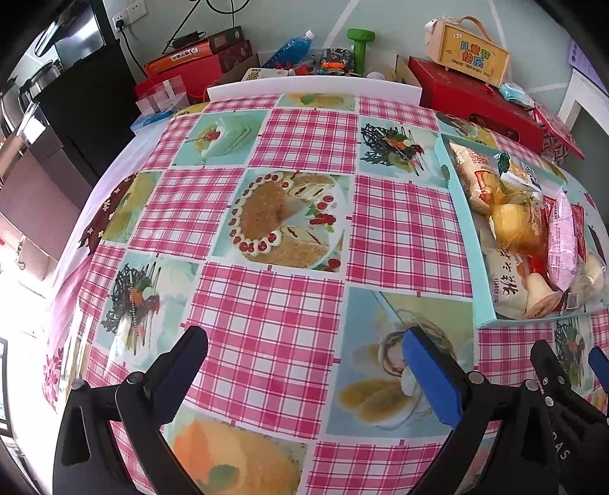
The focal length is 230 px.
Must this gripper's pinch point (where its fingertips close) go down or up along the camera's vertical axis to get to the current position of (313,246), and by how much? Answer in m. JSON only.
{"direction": "up", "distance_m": 0.048}

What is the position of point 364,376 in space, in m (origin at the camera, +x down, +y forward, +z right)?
(0.082, 0.150, 0.044)

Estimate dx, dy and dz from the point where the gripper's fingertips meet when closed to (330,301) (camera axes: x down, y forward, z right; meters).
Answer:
(-0.004, 0.046, 0.021)

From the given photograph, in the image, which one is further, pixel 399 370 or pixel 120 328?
pixel 120 328

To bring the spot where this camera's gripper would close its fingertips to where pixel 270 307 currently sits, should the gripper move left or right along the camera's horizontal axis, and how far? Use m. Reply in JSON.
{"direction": "left", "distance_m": 0.025}

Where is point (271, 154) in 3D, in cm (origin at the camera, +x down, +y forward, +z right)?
(-13.1, 26.1, -3.8)

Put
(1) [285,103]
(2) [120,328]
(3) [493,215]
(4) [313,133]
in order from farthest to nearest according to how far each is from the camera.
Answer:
(1) [285,103]
(4) [313,133]
(2) [120,328]
(3) [493,215]

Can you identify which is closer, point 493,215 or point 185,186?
point 493,215

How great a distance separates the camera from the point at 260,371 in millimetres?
157

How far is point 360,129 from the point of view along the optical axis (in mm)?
267

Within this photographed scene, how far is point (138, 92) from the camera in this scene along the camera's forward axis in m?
0.416

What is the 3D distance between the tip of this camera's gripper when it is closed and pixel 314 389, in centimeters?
5.9

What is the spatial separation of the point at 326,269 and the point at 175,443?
20.0 cm

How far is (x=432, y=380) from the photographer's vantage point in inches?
2.90

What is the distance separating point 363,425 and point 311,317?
9.1 centimetres

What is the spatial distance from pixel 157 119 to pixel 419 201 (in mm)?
572

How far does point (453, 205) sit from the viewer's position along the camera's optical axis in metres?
0.213

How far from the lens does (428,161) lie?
243 mm

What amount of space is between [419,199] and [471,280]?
0.098 meters

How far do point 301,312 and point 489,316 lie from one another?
0.149m

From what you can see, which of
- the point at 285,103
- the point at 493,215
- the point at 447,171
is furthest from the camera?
the point at 285,103

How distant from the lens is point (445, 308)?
0.542ft

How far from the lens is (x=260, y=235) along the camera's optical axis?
208 millimetres

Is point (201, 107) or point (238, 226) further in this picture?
point (201, 107)

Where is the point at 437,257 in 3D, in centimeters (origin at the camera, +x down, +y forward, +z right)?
(-0.4, 18.6, 12.0)

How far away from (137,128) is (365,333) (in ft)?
2.149

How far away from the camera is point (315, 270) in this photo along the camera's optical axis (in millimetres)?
189
